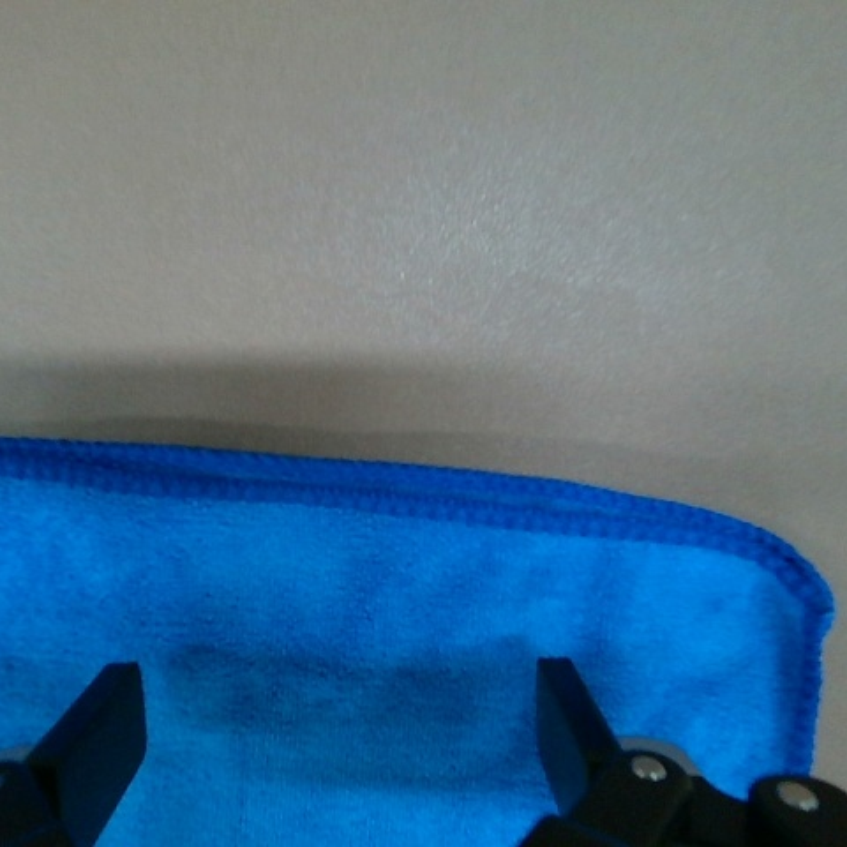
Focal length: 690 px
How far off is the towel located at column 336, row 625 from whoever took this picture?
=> Approximately 15.9 centimetres
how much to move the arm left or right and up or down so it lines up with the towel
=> 0.1 centimetres to the left, 1.4 centimetres up
